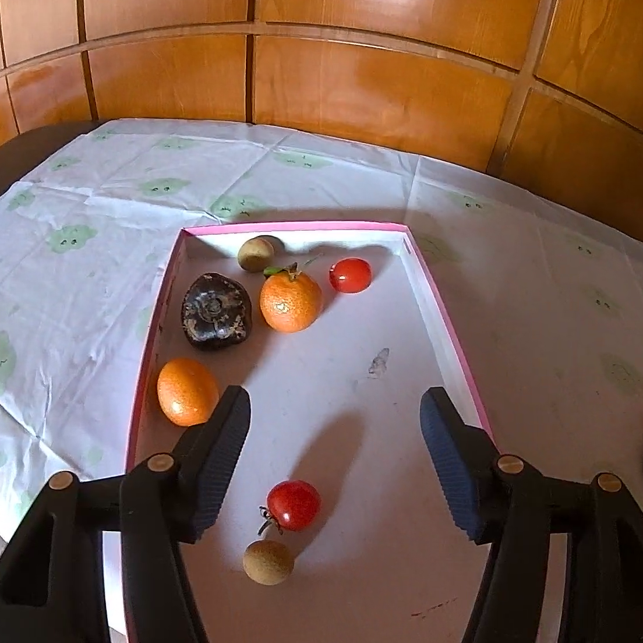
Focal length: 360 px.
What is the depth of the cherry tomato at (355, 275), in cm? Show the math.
True size ≈ 3.2 cm
Endpoints: (329, 275), (371, 275)
Size in pixels = 371 − 329 = 42 px
Distance from the camera = focal length × true size ÷ size in pixels = 360 × 3.2 ÷ 42 = 27.4 cm
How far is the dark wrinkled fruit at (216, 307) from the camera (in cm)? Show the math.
True size ≈ 4.9 cm
Endpoints: (216, 273), (216, 349)
Size in pixels = 349 − 273 = 76 px
Distance from the camera = focal length × true size ÷ size in pixels = 360 × 4.9 ÷ 76 = 23.2 cm
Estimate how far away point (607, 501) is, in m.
0.053
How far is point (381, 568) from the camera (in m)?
0.146
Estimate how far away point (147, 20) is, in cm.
40.4
